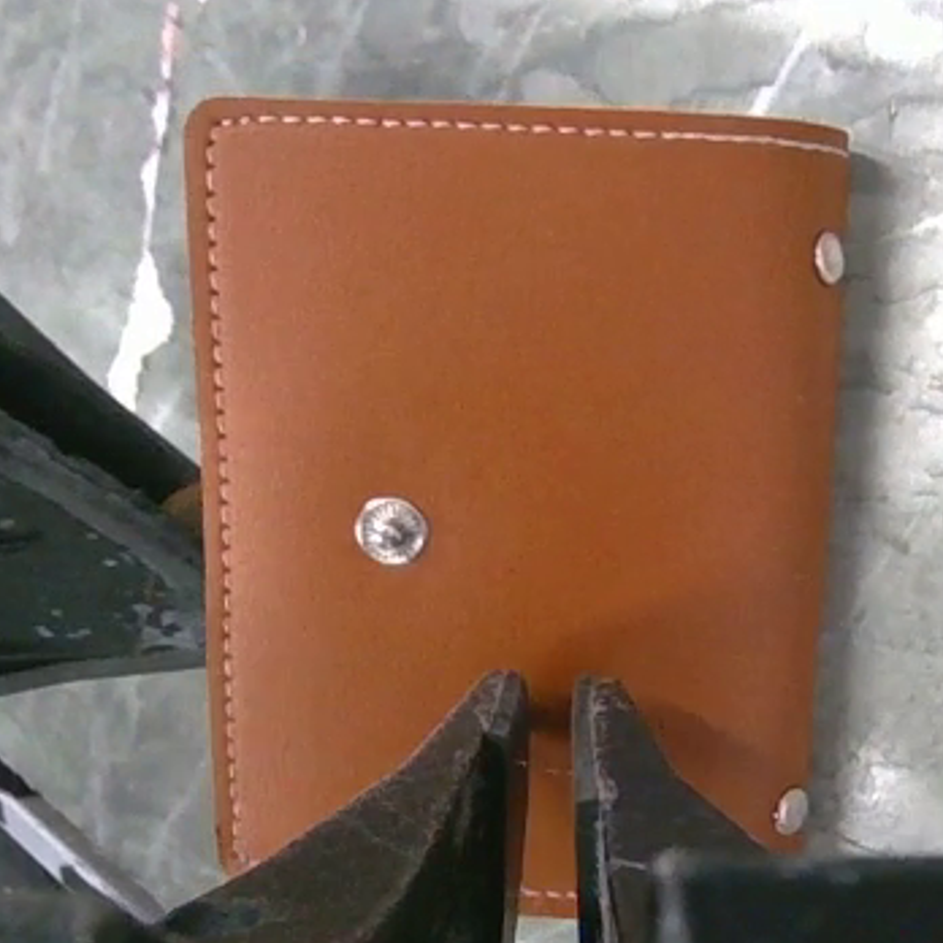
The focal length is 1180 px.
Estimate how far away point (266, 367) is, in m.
0.148
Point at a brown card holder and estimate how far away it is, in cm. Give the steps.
Position in the image: (513, 291)
Opposite edges: (205, 499), (828, 521)
Span in the image = √((828 − 205)² + (521 − 499)²) = 623 px
Physical span ≈ 8.0 cm
Distance = focal length × physical span / span in the image = 1180 × 8.0 / 623 = 15.2 cm
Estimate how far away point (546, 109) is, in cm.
13.9
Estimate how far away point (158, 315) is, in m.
0.245
